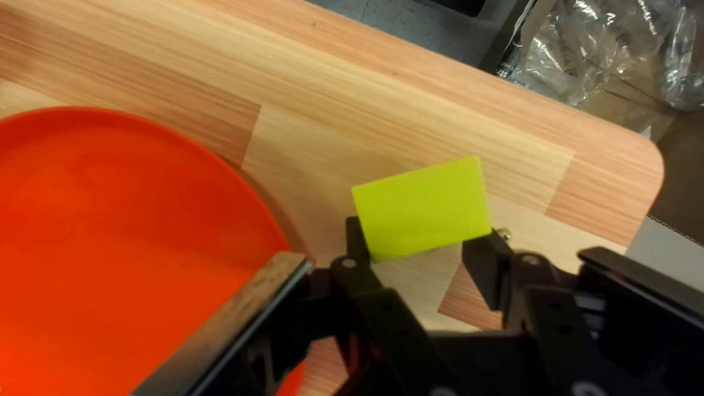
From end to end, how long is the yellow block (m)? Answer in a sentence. A ruler laid along the yellow block would read about 0.05 meters.
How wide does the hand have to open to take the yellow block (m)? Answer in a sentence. The width across the yellow block works out to 0.03 meters.
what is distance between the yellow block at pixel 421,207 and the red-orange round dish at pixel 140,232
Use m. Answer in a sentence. The distance of the yellow block at pixel 421,207 from the red-orange round dish at pixel 140,232 is about 0.14 meters.
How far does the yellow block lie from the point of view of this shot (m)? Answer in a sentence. The camera sees the yellow block at a depth of 0.14 meters.
